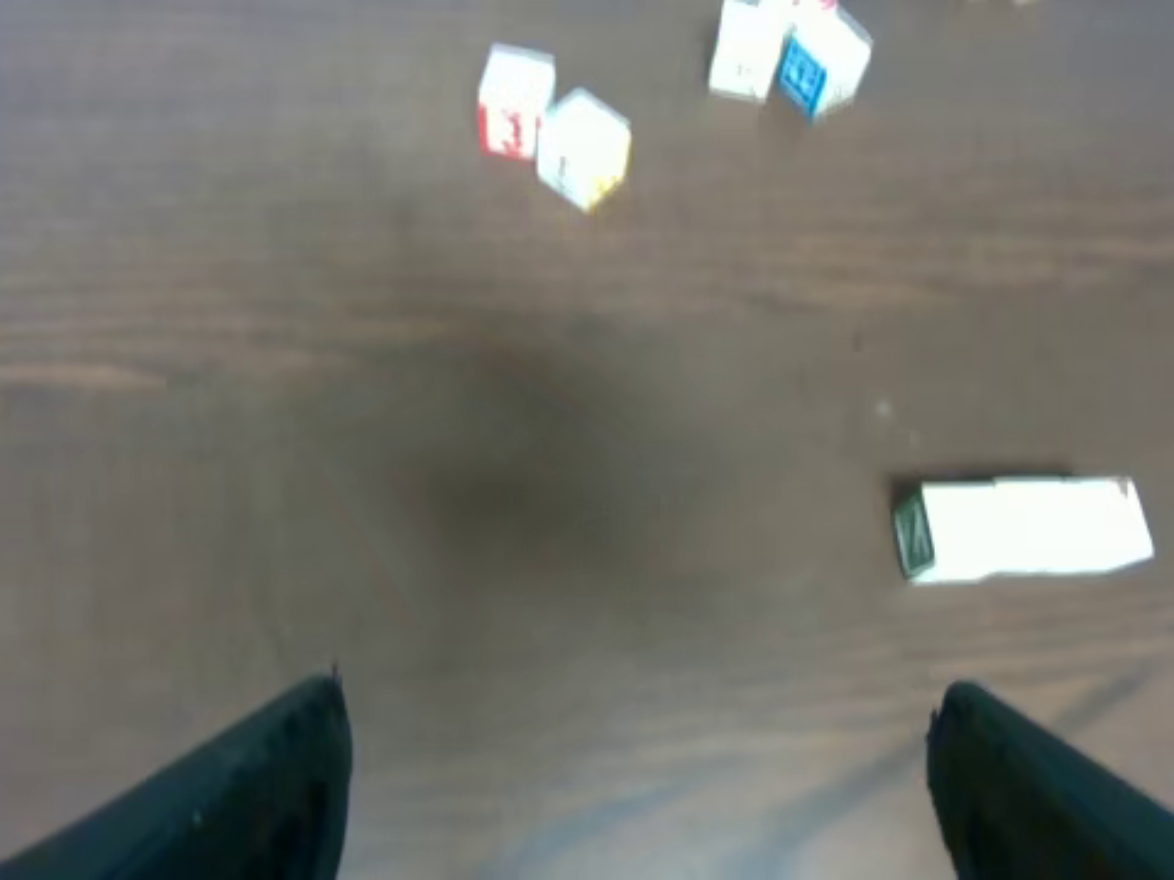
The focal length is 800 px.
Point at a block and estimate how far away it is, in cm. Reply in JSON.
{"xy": [519, 72], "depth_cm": 35.5}
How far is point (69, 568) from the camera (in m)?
0.279
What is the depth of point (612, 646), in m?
0.292
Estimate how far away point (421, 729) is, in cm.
27.3
